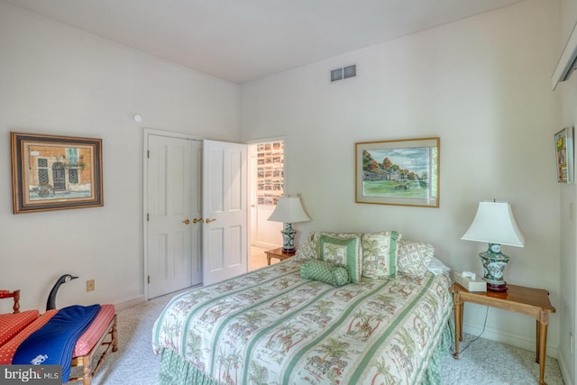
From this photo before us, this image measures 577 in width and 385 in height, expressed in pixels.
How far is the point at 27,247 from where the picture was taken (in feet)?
8.68

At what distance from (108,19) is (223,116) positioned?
1.86 m

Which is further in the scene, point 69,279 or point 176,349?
point 69,279

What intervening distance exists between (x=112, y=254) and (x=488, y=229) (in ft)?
12.1

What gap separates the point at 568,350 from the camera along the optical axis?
2.00 m

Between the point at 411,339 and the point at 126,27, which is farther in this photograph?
the point at 126,27

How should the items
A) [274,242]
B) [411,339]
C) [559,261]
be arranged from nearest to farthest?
[411,339] < [559,261] < [274,242]

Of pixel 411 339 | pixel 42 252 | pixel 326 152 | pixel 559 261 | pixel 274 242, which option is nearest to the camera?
pixel 411 339

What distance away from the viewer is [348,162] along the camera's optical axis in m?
3.45

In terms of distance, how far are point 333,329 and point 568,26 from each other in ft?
8.62

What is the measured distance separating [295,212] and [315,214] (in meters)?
0.30

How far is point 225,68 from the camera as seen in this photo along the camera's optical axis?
12.9ft

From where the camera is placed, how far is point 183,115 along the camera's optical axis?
3.86 metres

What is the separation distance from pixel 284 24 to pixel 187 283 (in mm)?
3403

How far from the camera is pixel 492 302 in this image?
2.16 m

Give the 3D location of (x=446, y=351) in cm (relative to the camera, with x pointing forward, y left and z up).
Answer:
(238, -131, -131)

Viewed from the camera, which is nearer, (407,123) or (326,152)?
(407,123)

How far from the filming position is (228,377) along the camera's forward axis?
1565 mm

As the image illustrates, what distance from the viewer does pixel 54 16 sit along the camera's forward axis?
2.70 meters

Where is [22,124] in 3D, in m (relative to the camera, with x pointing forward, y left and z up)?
(2.60, 2.40, 0.61)

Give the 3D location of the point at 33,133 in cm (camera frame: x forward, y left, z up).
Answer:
(263, 234, 54)

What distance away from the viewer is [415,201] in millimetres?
2957

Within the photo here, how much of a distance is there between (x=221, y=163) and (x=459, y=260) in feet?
10.2
